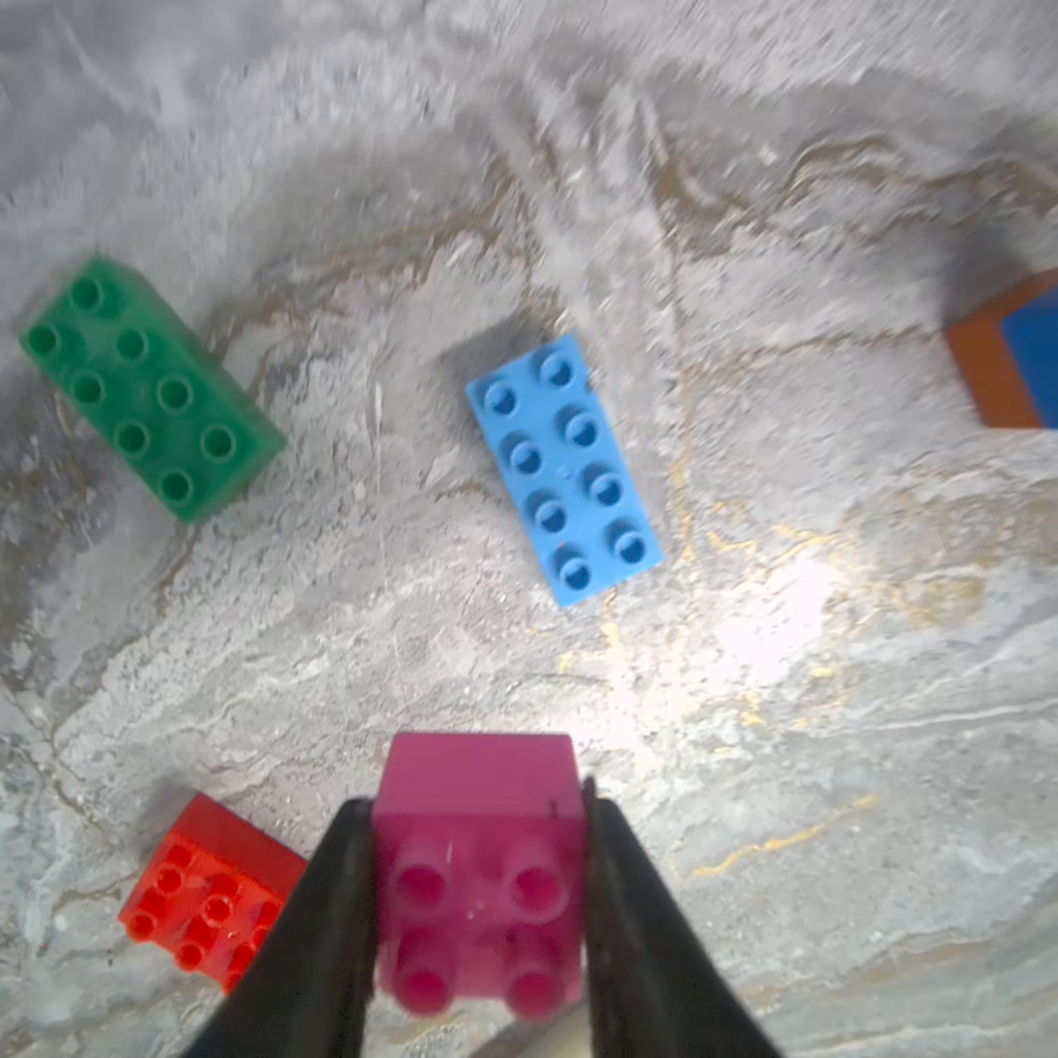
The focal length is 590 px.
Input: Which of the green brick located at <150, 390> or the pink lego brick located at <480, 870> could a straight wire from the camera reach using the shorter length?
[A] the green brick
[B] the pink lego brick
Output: [B] the pink lego brick
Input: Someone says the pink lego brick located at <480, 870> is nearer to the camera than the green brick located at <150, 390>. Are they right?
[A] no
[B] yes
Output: [B] yes
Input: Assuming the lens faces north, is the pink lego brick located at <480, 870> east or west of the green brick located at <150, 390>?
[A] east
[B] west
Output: [A] east
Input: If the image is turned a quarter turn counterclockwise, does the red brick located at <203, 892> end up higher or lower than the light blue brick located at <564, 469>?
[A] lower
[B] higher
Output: [A] lower
